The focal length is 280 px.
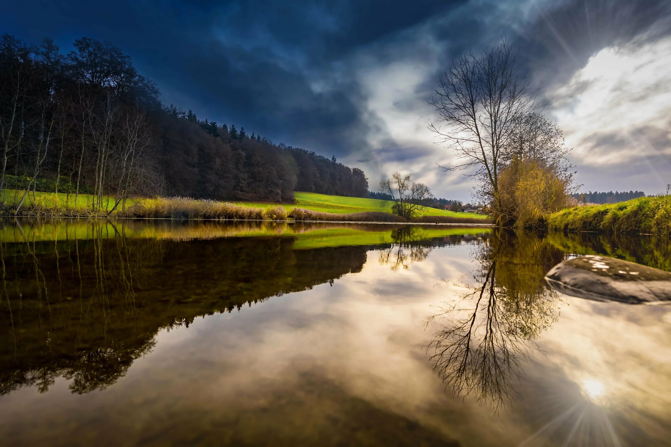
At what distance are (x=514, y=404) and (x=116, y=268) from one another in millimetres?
4207

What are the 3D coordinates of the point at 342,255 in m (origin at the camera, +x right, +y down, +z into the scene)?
(0.14, 0.61, 5.41)

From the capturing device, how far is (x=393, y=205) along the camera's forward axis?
109ft

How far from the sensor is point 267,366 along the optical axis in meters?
1.40

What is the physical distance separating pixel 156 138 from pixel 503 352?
37.3 m

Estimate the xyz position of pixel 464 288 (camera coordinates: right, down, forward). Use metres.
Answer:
(1.40, 0.71, 3.07)

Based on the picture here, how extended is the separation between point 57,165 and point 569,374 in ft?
109

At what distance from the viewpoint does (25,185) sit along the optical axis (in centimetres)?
1977

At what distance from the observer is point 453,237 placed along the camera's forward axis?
1133 centimetres

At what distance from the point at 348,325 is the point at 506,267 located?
334 cm

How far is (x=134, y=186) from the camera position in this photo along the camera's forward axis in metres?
22.2

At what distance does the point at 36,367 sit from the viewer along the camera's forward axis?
4.33 ft

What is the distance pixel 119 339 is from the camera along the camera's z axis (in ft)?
5.39

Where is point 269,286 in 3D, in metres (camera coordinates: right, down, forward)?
(-0.69, 0.66, 2.95)

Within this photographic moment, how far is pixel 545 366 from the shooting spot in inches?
55.3

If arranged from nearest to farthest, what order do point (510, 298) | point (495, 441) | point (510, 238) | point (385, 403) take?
point (495, 441)
point (385, 403)
point (510, 298)
point (510, 238)

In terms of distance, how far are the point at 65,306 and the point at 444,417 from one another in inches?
105

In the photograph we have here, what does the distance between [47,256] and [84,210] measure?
61.9ft

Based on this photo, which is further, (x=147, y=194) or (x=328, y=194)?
(x=328, y=194)

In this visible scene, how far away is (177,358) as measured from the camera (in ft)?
4.74

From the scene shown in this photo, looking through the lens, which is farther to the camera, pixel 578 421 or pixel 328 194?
pixel 328 194

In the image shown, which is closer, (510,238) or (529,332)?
(529,332)

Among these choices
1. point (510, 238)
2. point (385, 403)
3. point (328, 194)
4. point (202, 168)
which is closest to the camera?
point (385, 403)
